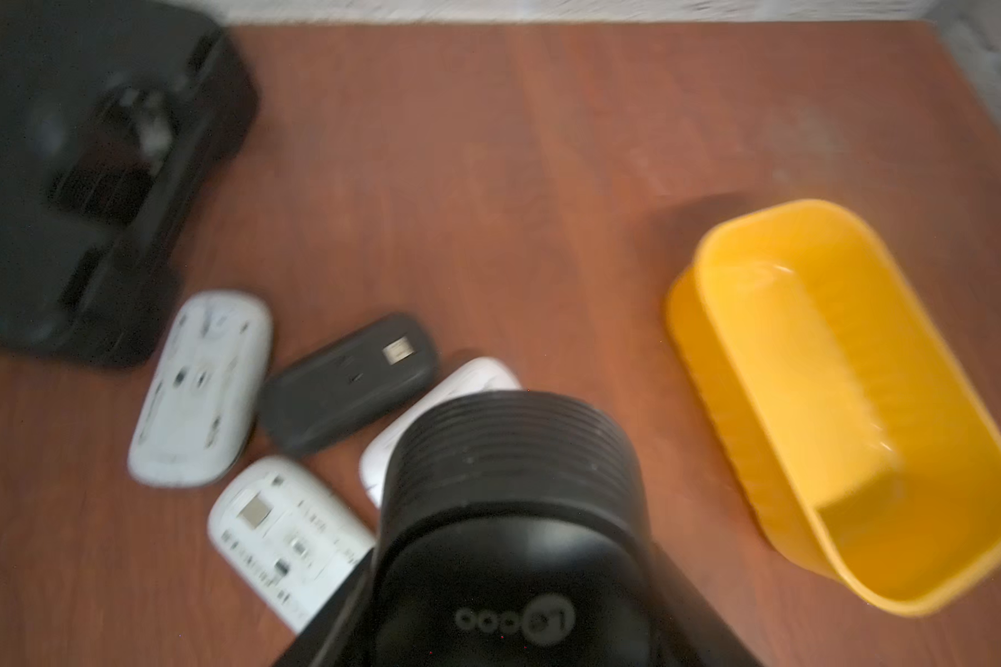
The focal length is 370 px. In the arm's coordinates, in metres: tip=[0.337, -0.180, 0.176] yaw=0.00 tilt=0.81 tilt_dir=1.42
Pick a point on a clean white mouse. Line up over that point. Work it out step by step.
Clean white mouse: pixel (195, 422)
Going straight down, the gripper lands at: (516, 552)
Offset right in the image ≈ -0.166 m
Offset up in the image ≈ 0.046 m
Image right, in the arm's axes = (cos(yaw), sin(yaw)) = (cos(0.00), sin(0.00)) = (1.000, 0.000)
Image up, in the arm's axes = (-sin(yaw), cos(yaw)) = (0.000, 1.000)
Move = offset right × image right + offset up × image up = -0.166 × (1.000, 0.000) + 0.046 × (0.000, 1.000) = (-0.166, 0.046) m
Goal = tip + move = (0.337, -0.180) + (-0.166, 0.046) = (0.171, -0.134) m
Length of the move = √((-0.166)² + 0.046²) = 0.172 m
Lined up to begin with (within 0.02 m)? 0.172 ≥ 0.02, so no
